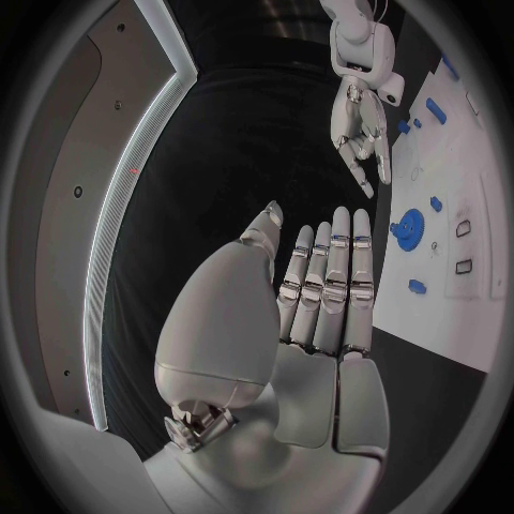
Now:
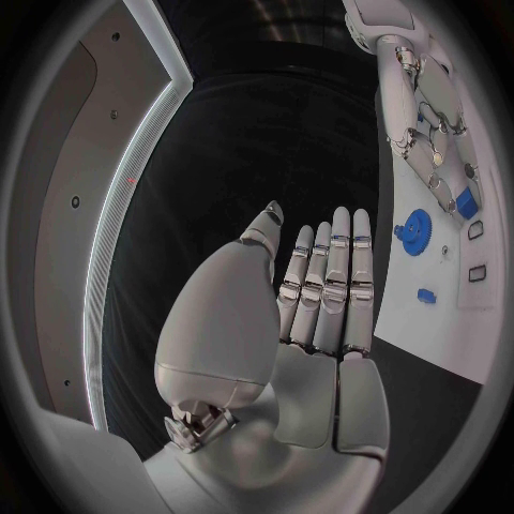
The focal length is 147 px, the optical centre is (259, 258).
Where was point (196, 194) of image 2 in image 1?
[200, 186]
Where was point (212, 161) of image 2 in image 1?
[216, 154]
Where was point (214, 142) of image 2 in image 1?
[218, 137]
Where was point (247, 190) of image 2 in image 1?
[251, 184]
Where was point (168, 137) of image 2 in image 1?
[172, 129]
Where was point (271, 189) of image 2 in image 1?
[274, 186]
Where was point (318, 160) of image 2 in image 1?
[320, 158]
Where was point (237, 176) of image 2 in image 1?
[240, 170]
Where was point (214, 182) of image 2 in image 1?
[218, 176]
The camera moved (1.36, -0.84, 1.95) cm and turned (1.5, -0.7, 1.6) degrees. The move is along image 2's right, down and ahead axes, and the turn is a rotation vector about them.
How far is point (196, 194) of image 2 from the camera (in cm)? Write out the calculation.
Same point in image 1: (200, 186)
Lens distortion: too large to triangulate
Depth by eye ~ 68.9 cm
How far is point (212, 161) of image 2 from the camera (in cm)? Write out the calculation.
Same point in image 1: (216, 154)
Lens distortion: too large to triangulate
Depth by eye ~ 70.4 cm
